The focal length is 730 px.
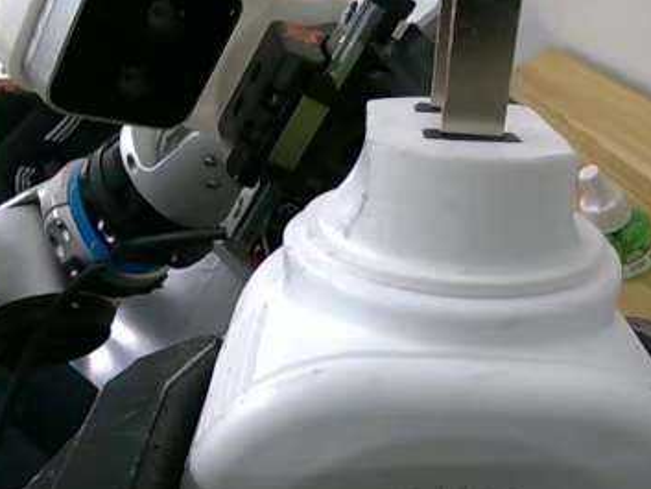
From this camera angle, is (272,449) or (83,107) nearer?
(272,449)

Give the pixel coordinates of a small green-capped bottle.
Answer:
[616, 224]

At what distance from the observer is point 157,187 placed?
1.003 feet

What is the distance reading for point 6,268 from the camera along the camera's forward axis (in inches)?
13.43

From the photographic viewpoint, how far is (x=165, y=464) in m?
0.07

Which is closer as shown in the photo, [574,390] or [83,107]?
[574,390]

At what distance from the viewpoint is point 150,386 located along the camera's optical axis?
3.15 inches

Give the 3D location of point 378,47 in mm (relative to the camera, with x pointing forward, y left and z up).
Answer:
(189, -14, 51)

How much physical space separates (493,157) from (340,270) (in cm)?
1.9

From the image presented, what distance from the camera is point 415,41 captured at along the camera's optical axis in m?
0.19

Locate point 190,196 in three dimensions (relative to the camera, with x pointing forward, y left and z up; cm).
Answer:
(31.0, 5.6, 2.0)

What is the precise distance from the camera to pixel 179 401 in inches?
3.14

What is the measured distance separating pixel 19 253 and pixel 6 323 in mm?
33

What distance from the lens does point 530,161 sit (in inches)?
2.73

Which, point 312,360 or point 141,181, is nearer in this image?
point 312,360

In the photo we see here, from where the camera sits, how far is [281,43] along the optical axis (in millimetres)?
184

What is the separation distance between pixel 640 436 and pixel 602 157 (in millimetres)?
554
